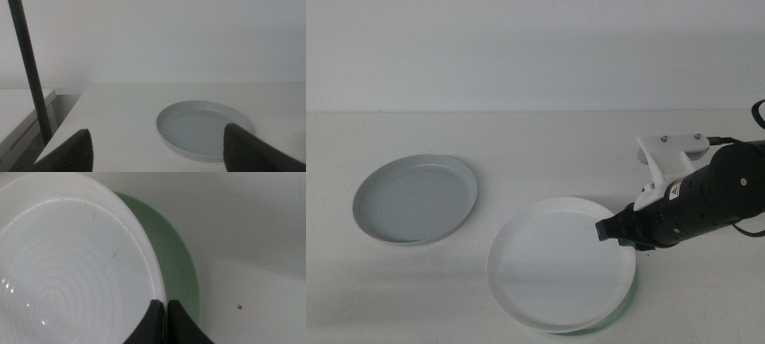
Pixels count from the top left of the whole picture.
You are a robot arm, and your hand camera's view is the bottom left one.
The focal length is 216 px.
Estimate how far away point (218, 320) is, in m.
0.16
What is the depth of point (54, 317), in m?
0.16
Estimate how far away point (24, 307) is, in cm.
16.2
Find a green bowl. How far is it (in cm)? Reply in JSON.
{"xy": [177, 267], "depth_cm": 17.4}
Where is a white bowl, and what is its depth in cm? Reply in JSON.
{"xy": [72, 267], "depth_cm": 15.4}
